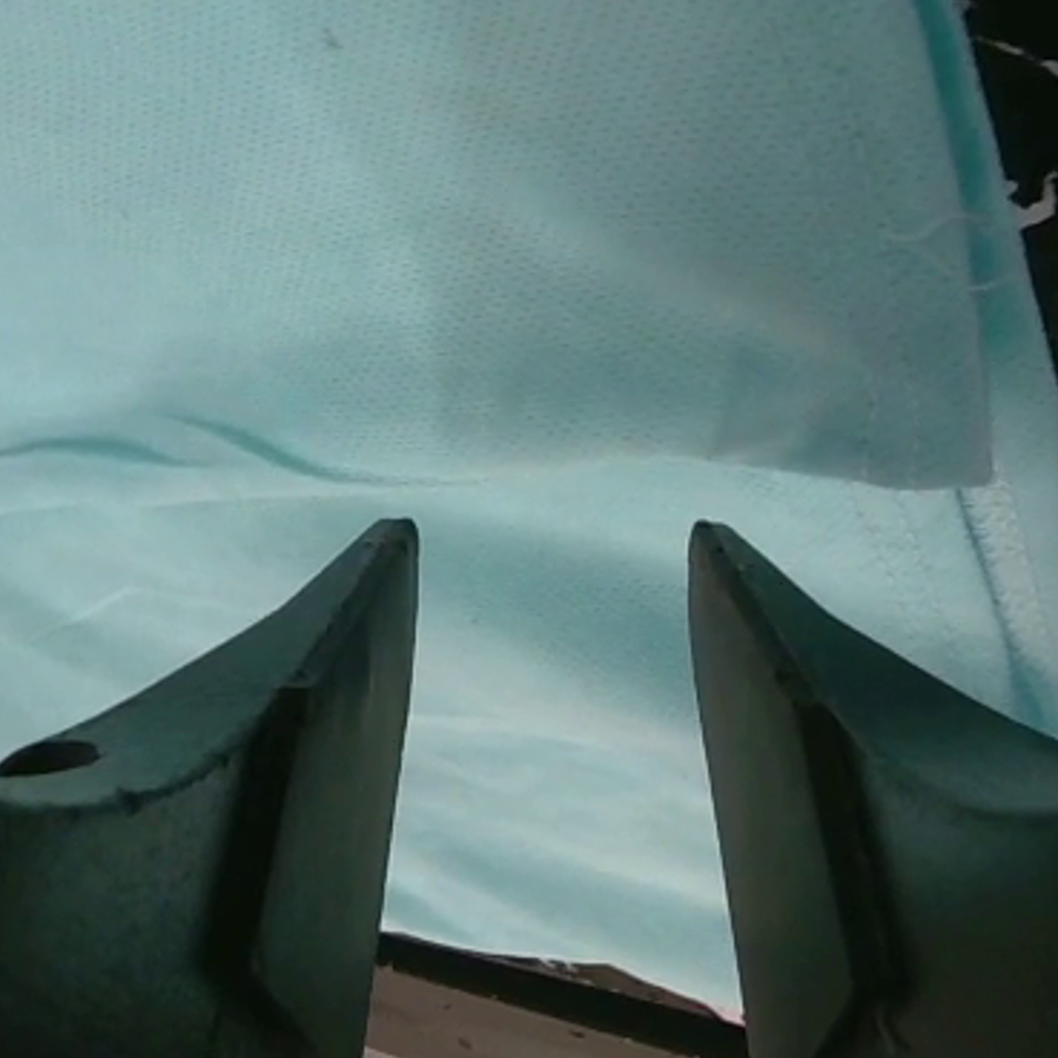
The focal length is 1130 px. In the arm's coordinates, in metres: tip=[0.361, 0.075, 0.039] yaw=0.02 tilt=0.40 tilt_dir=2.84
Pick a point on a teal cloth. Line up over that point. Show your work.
Teal cloth: at (311, 118)
Where the gripper would land: (619, 412)
Gap right in the picture ≈ -0.045 m
Gap up in the picture ≈ 0.041 m
Picture right, in the arm's axes = (cos(yaw), sin(yaw)) = (cos(0.02), sin(0.02)) = (1.000, 0.020)
Picture up, in the arm's axes = (-sin(yaw), cos(yaw)) = (-0.020, 1.000)
Move = gap right × picture right + gap up × picture up = -0.045 × (1.000, 0.020) + 0.041 × (-0.020, 1.000) = (-0.046, 0.040) m
Target = tip + move = (0.361, 0.075) + (-0.046, 0.040) = (0.315, 0.115) m
Distance to move = √((-0.046)² + 0.040²) = 0.061 m
Already lined up (within 0.02 m)? 0.061 ≥ 0.02, so no
